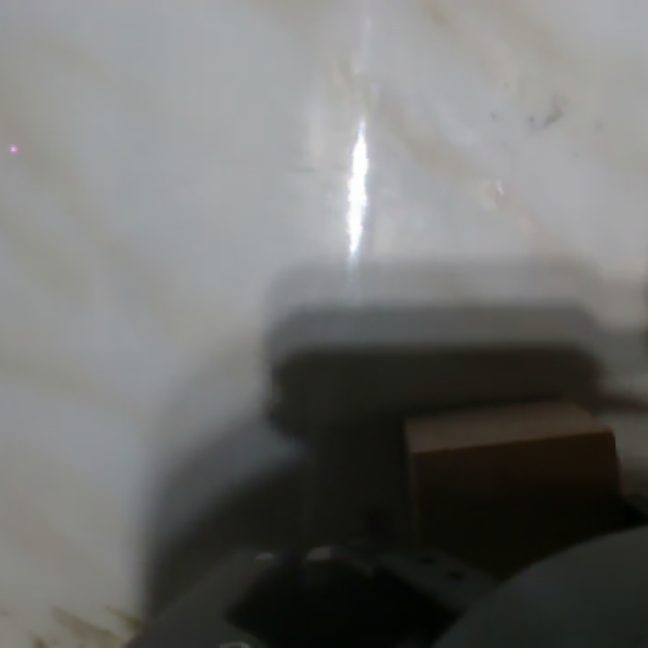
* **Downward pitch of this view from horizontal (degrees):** 86
